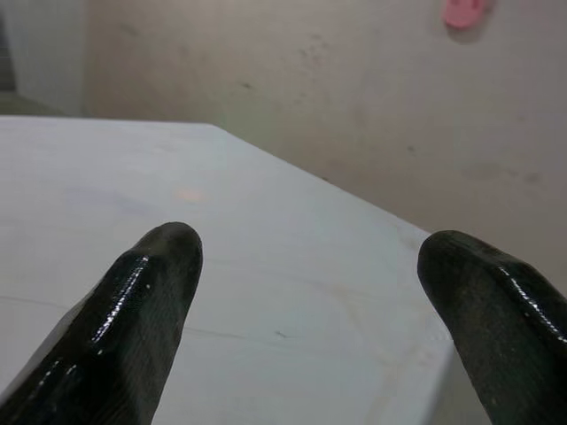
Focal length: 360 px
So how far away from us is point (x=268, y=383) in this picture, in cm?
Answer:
28.8
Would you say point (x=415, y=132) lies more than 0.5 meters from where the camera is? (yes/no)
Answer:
yes
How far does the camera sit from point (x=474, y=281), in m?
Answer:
0.079
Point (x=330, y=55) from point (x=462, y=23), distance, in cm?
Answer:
31.6
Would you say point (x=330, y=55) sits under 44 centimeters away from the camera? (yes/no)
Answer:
no
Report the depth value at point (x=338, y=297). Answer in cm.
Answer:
42.8
